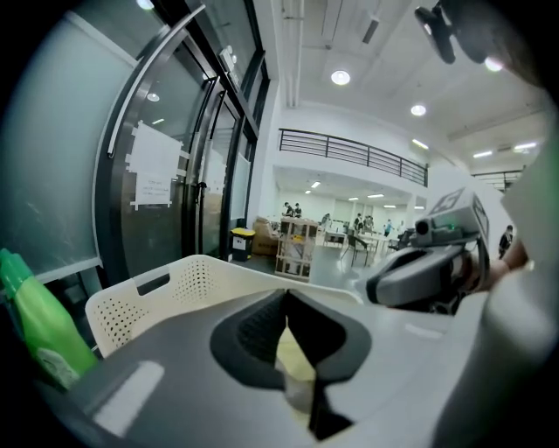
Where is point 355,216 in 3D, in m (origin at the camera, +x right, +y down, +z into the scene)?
(2.944, -0.264, 4.968)

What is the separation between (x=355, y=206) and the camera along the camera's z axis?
16.258 ft

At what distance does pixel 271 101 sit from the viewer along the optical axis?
2.70 m

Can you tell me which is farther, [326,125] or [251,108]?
[326,125]

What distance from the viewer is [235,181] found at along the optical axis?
2.26 metres

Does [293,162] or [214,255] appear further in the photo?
[293,162]

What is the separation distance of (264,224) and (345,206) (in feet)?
12.45

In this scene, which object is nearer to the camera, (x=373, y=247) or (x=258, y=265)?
(x=258, y=265)

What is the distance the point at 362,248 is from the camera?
2.83 m

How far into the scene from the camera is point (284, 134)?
12.709ft

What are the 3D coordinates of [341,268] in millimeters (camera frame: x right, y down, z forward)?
(1232, 953, 2570)

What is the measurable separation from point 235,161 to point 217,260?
2101 millimetres

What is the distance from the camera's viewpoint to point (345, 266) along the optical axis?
8.746 feet

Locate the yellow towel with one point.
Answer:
(293,363)

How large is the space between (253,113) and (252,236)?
2.97m

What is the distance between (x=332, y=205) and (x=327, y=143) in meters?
2.28

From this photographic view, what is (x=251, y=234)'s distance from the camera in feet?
7.55

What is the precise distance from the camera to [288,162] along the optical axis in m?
3.96
